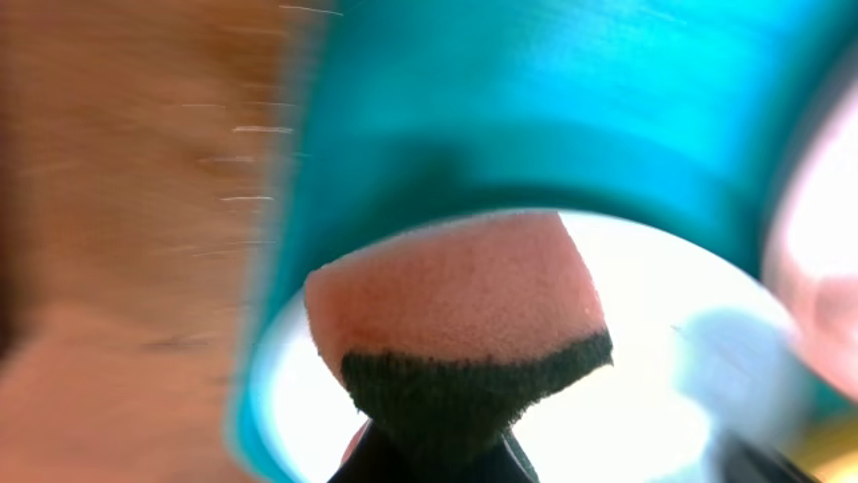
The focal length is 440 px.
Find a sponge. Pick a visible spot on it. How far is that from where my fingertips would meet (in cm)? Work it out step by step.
Where the fingertips would meet: pixel (425, 397), depth ≈ 9.5 cm
Sponge: pixel (457, 321), depth ≈ 7.4 cm
Forward = object depth - fingertip depth = 7.4 - 9.5 = -2.1 cm
Right of the fingertips ≈ 0.6 cm
Down from the fingertips ≈ -2.0 cm
Straight-line distance = √(forward² + right² + down²) = √((-2.1)² + 0.6² + (-2.0)²) = 3.0 cm
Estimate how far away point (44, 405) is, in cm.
20.1
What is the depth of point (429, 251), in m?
0.08
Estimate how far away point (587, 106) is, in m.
0.12
